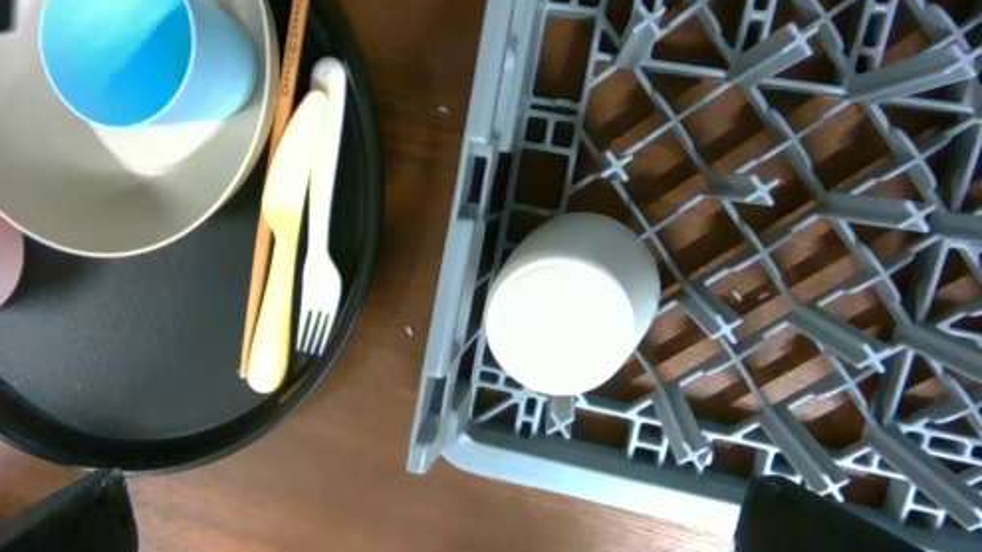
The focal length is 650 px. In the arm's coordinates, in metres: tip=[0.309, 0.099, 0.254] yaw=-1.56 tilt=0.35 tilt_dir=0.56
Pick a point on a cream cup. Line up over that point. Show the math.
Cream cup: at (572, 304)
Where the gripper would land: (513, 309)
Error right in the picture ≈ 0.022 m
Error up in the picture ≈ 0.003 m
Picture right, in the arm's axes = (cos(yaw), sin(yaw)) = (cos(-1.56), sin(-1.56)) = (0.011, -1.000)
Picture up, in the arm's axes = (-sin(yaw), cos(yaw)) = (1.000, 0.011)
Move = error right × picture right + error up × picture up = 0.022 × (0.011, -1.000) + 0.003 × (1.000, 0.011) = (0.003, -0.022) m
Goal = tip + move = (0.309, 0.099) + (0.003, -0.022) = (0.312, 0.077) m
Length of the move = √(0.003² + (-0.022)²) = 0.022 m
Lined up already (within 0.02 m)? 0.022 ≥ 0.02, so no
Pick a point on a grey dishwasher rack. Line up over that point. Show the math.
Grey dishwasher rack: at (641, 471)
Where the gripper would land: (513, 309)
Error right in the picture ≈ 0.062 m
Error up in the picture ≈ -0.100 m
Picture right, in the arm's axes = (cos(yaw), sin(yaw)) = (cos(-1.56), sin(-1.56)) = (0.011, -1.000)
Picture up, in the arm's axes = (-sin(yaw), cos(yaw)) = (1.000, 0.011)
Move = error right × picture right + error up × picture up = 0.062 × (0.011, -1.000) + (-0.100) × (1.000, 0.011) = (-0.099, -0.063) m
Goal = tip + move = (0.309, 0.099) + (-0.099, -0.063) = (0.210, 0.036) m
Length of the move = √((-0.099)² + (-0.063)²) = 0.117 m
Lined up already (within 0.02 m)? 0.117 ≥ 0.02, so no
